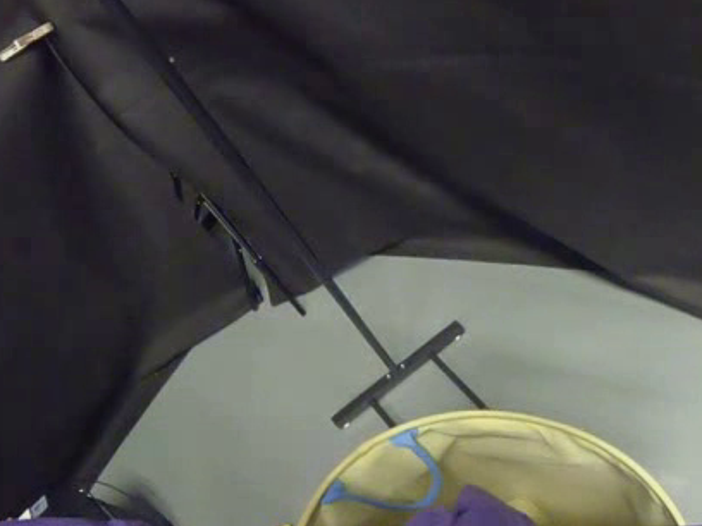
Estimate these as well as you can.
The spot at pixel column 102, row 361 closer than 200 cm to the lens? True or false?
true
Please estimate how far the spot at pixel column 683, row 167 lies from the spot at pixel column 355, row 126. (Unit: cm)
approx. 52.5 cm
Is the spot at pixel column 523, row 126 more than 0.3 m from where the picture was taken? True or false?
true
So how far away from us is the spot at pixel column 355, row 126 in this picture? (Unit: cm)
approx. 92.0 cm
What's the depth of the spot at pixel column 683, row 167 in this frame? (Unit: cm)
approx. 63.5 cm
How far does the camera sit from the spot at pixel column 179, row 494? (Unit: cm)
approx. 103.7 cm
